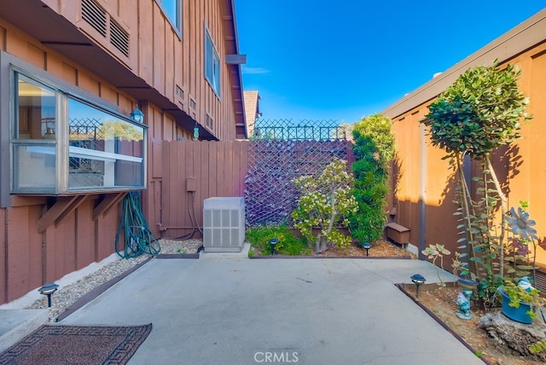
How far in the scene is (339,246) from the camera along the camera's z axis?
153 inches

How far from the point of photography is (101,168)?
2.80 m

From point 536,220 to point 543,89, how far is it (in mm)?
1162

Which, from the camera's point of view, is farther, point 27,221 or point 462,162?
point 462,162

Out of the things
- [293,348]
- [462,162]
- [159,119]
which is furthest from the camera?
[159,119]

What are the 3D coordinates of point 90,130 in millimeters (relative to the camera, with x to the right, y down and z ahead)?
(-1982, -562, 2625)

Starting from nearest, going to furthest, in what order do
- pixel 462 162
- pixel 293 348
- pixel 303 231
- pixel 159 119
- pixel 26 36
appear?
pixel 293 348
pixel 26 36
pixel 462 162
pixel 303 231
pixel 159 119

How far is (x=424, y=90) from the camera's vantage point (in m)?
3.47

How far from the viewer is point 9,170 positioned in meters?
2.05

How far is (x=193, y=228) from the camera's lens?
14.7ft

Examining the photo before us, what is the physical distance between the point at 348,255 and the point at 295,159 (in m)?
1.87

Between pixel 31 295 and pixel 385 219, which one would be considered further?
pixel 385 219

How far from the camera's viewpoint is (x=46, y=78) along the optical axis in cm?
226

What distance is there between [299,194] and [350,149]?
1.24 m

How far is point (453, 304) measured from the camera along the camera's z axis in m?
2.34

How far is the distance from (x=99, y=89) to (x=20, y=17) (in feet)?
3.75

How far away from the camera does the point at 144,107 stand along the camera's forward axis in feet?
13.3

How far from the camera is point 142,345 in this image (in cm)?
172

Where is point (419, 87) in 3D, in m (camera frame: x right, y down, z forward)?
(2.18, -1.42, 3.59)

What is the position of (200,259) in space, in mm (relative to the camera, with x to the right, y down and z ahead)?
(-1074, 1150, 3592)

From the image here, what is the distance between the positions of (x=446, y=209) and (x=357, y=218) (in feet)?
4.05

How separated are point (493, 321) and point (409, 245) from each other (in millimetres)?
2227

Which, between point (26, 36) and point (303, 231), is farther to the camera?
point (303, 231)
